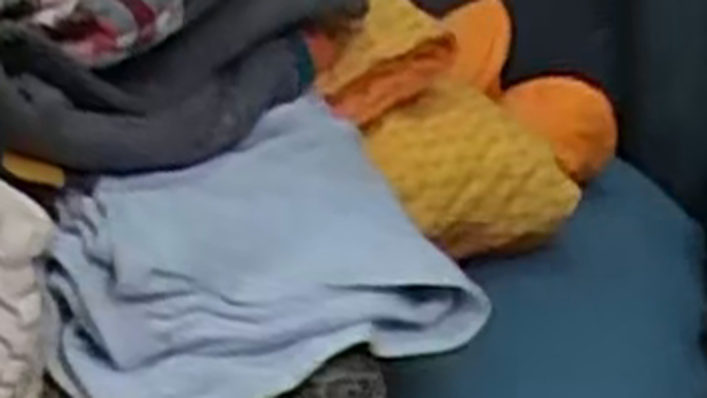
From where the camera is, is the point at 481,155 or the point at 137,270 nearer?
the point at 137,270

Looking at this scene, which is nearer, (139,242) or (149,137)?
(139,242)

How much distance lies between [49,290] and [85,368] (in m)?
0.03

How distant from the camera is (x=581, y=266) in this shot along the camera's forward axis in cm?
79.1

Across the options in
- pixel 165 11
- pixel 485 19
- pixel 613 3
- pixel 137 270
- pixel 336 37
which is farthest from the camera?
pixel 613 3

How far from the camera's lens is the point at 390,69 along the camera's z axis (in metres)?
0.73

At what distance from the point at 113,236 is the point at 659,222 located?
0.45 metres

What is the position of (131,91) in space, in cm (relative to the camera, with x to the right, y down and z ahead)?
(-9.6, -4.6, 60.6)

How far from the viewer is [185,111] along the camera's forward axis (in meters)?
0.63

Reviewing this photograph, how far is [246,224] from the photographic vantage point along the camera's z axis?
1.905 ft

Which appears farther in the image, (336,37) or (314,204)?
(336,37)

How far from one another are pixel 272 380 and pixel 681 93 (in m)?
0.75

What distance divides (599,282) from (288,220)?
262 millimetres

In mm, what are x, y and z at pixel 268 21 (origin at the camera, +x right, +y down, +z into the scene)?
(-41, -85, 674)

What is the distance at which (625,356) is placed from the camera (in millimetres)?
771

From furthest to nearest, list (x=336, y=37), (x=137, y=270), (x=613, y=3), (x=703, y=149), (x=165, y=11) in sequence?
(x=703, y=149), (x=613, y=3), (x=336, y=37), (x=165, y=11), (x=137, y=270)

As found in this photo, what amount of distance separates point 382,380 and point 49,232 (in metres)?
0.15

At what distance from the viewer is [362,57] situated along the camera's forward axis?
720 millimetres

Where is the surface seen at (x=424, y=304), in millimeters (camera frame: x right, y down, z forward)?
(30, 44, 587)

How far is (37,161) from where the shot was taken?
0.56 m

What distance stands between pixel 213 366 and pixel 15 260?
89 mm

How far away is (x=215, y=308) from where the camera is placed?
0.55 m

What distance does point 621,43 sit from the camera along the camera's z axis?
1.12 m
